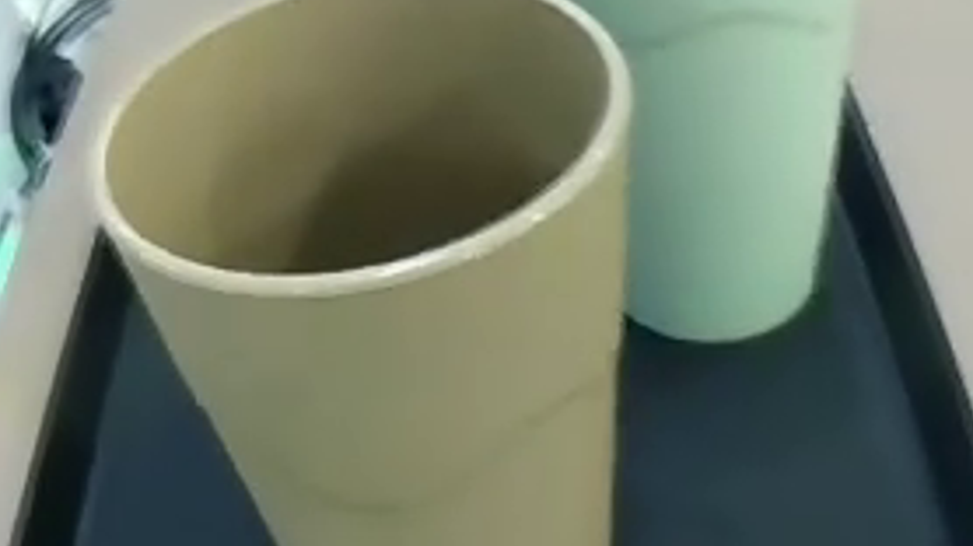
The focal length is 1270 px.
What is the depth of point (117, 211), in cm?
18.9
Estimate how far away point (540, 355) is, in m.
0.193
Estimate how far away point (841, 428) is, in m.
0.342
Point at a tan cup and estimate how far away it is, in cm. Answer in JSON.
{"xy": [362, 187], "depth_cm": 25.1}
